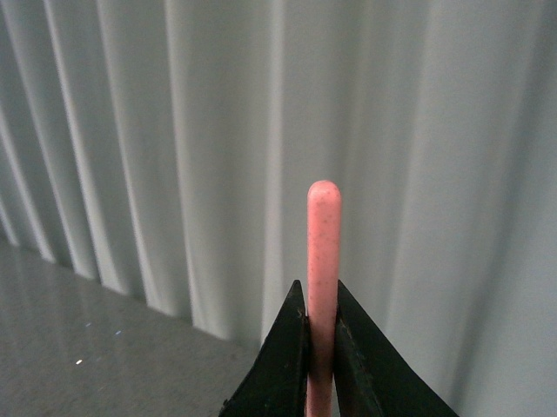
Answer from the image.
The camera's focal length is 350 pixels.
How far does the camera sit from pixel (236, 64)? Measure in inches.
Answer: 16.9 inches
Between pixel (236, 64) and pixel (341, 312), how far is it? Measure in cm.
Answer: 41.0 centimetres
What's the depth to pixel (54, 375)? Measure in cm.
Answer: 54.3 centimetres
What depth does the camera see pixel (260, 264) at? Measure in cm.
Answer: 56.5 centimetres
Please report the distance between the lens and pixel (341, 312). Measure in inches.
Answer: 3.3 inches
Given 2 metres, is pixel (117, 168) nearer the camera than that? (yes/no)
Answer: yes
